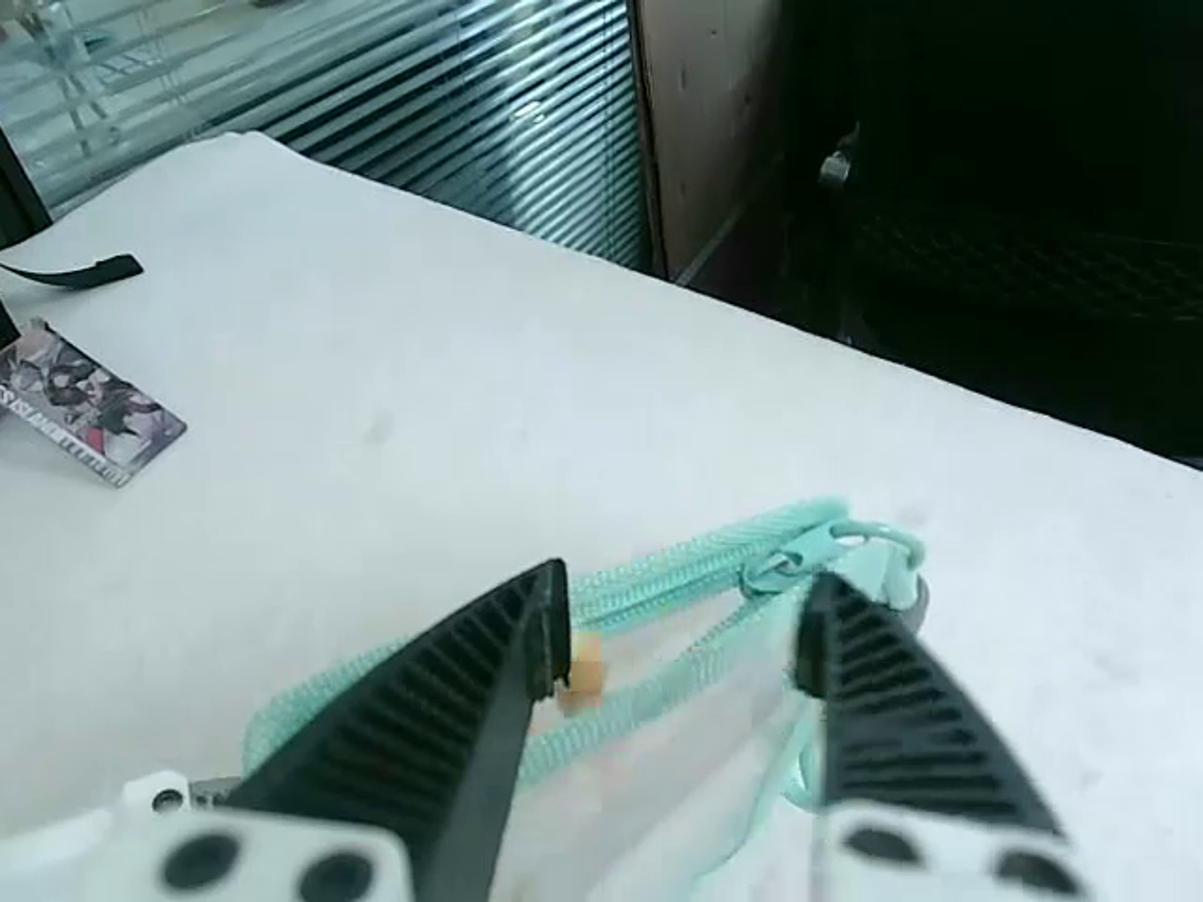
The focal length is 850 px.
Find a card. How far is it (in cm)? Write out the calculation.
Pixel: (85, 419)
Edge pixels: (56, 442), (108, 370)
Size in the image = √((108 − 56)² + (442 − 370)²) = 89 px
Actual size ≈ 4.9 cm
Distance from the camera = focal length × actual size / size in the image = 850 × 4.9 / 89 = 46.8 cm
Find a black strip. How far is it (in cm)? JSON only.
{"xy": [109, 271], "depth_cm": 58.4}
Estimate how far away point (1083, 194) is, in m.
0.632
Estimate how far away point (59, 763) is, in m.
0.354
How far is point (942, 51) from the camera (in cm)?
61.5
